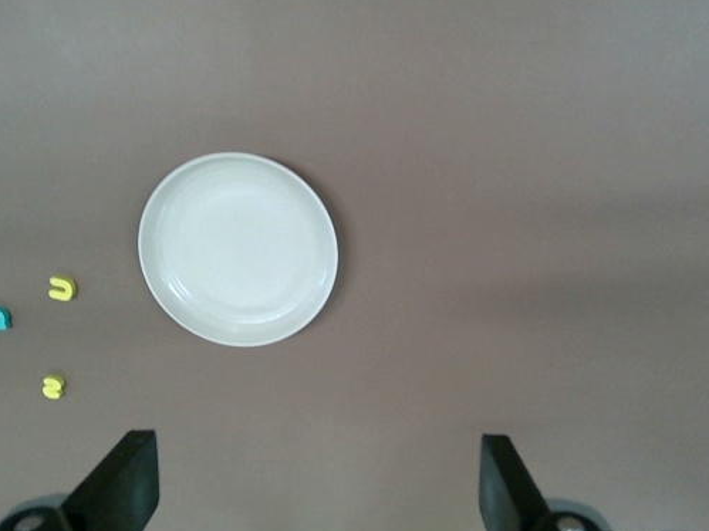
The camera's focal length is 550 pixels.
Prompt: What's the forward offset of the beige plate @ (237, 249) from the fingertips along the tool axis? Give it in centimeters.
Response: around 40.4 cm

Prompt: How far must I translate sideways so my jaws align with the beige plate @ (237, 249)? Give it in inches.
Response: 4.3 in left

